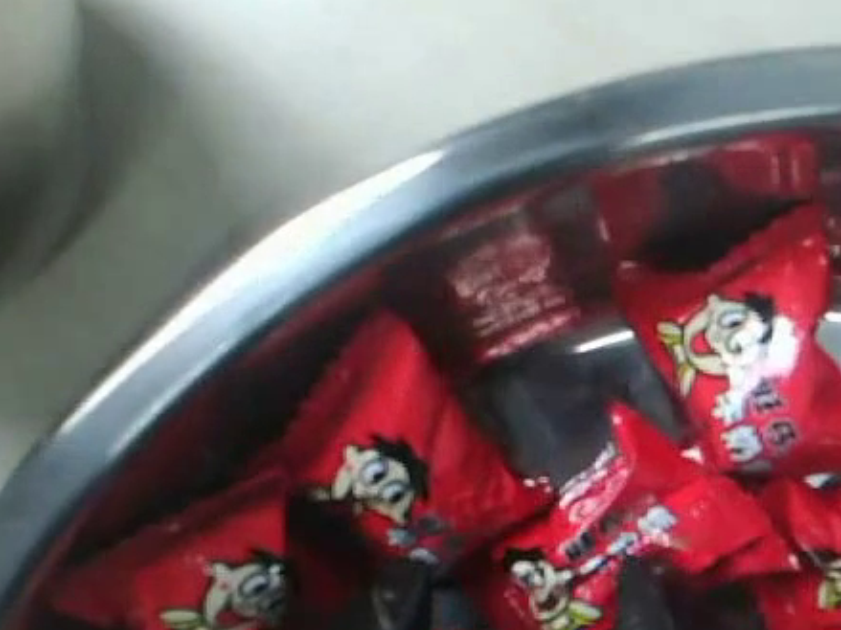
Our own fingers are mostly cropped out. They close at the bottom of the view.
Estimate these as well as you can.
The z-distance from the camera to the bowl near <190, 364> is 4.1 in.
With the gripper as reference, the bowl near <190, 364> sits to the left.
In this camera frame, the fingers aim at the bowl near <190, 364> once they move up.
